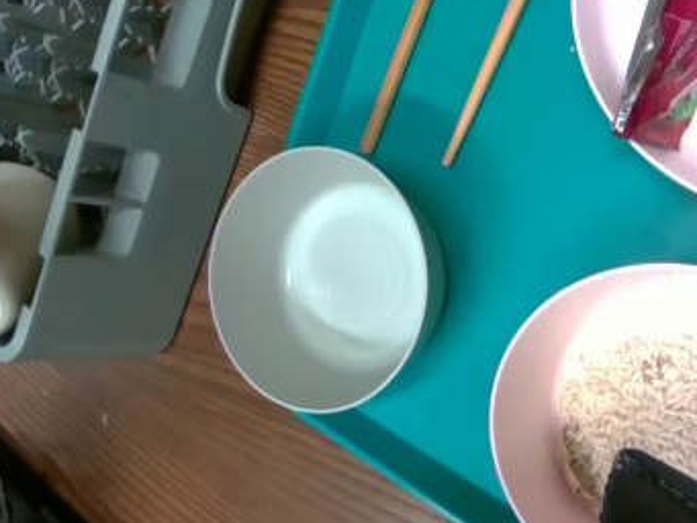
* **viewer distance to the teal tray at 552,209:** 283 millimetres
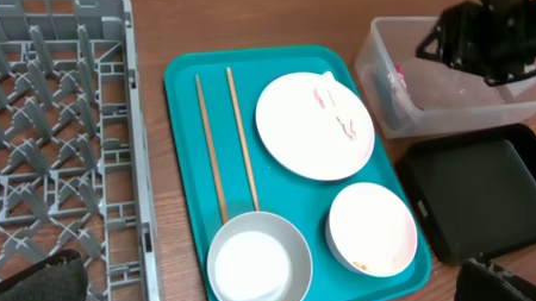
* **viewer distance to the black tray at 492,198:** 616 millimetres
